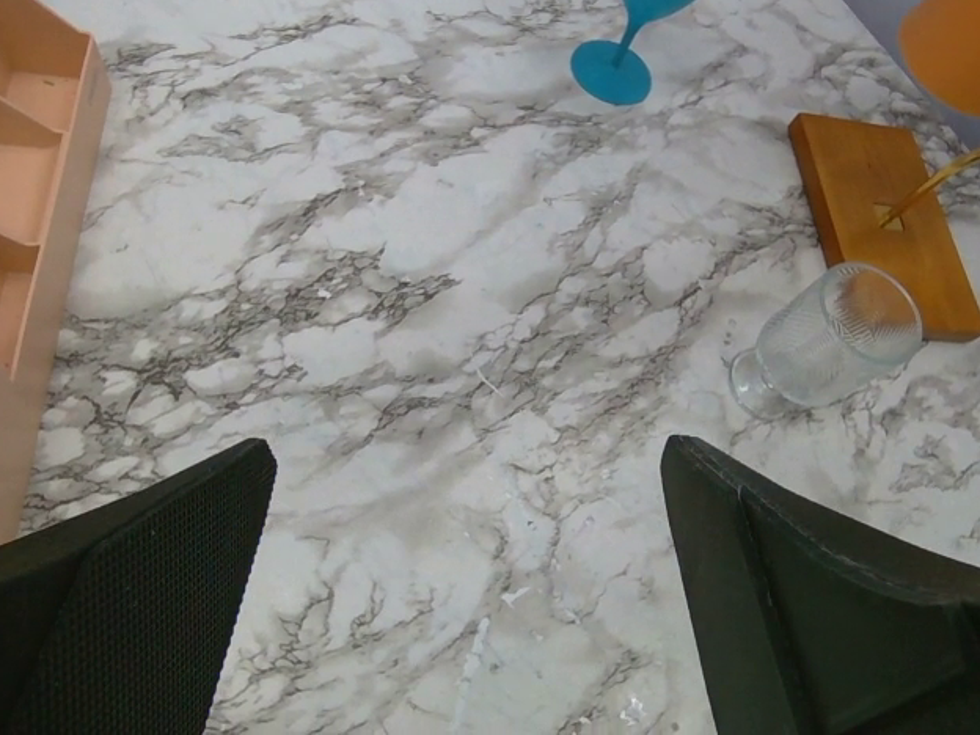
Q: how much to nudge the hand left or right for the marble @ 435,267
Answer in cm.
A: Left 3.5 centimetres
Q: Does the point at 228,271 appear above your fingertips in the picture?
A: Yes
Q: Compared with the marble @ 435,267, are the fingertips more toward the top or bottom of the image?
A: Bottom
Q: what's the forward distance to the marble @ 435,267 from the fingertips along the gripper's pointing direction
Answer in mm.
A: About 274 millimetres
